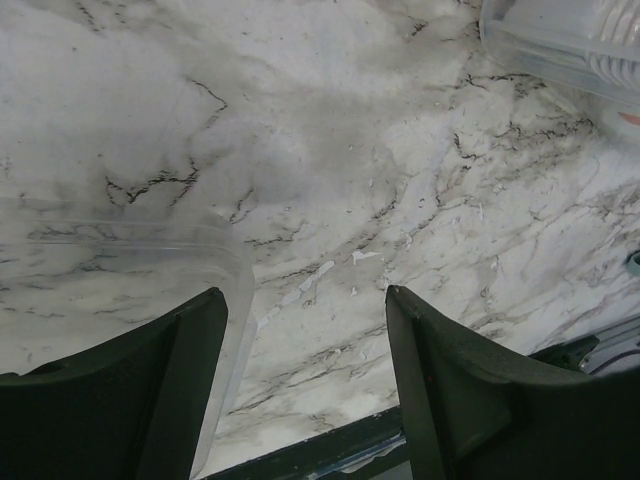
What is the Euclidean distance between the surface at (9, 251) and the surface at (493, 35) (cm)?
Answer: 20.5cm
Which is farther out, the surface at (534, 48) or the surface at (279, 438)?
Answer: the surface at (279, 438)
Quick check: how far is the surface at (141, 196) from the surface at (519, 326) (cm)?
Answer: 37.0cm
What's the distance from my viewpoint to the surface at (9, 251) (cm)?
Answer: 12.9cm
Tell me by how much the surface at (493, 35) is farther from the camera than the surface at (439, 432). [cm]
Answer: 8.4cm
